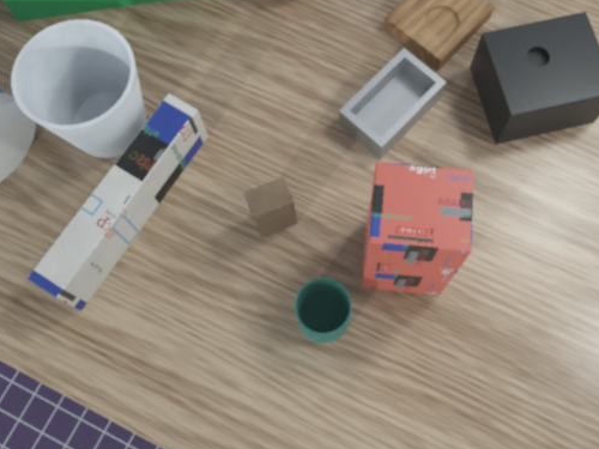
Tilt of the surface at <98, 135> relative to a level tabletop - 82°
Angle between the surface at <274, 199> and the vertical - 90°
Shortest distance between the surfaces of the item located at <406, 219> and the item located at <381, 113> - 5.1 cm
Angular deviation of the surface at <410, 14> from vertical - 90°
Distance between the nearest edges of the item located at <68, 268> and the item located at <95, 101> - 1.1 cm
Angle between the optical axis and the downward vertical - 16°
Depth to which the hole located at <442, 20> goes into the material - 0.4 cm
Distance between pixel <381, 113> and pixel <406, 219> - 17.5 cm
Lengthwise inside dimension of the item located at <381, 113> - 6.2 cm
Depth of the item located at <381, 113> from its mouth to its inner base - 2.1 cm
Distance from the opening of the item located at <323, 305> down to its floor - 3.7 cm
